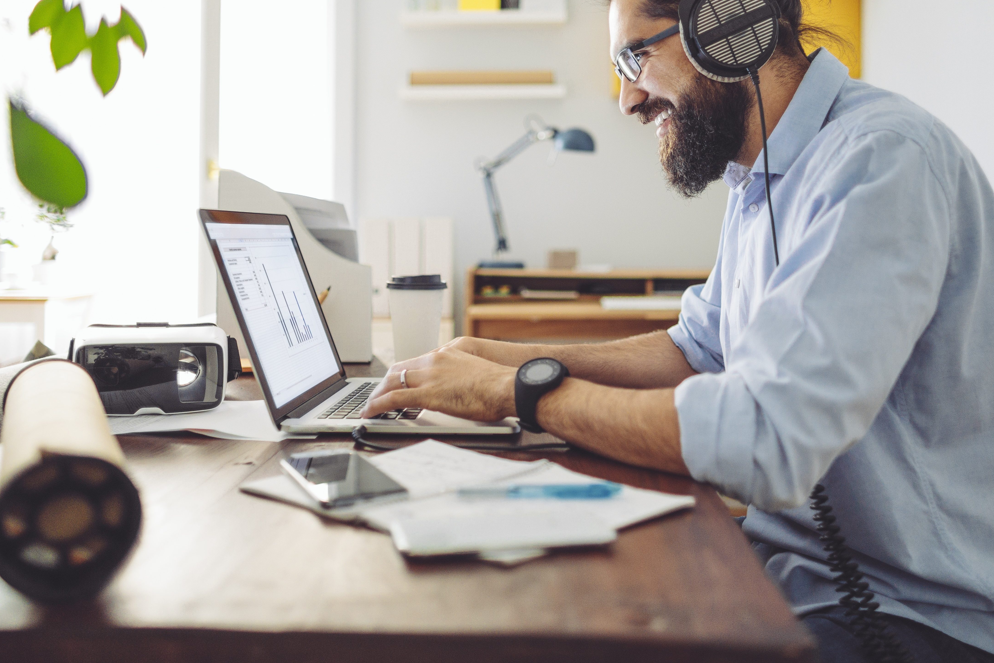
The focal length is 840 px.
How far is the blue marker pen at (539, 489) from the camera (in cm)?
71.0
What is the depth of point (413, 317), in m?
1.50
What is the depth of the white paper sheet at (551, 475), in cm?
67.6
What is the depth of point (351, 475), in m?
0.73
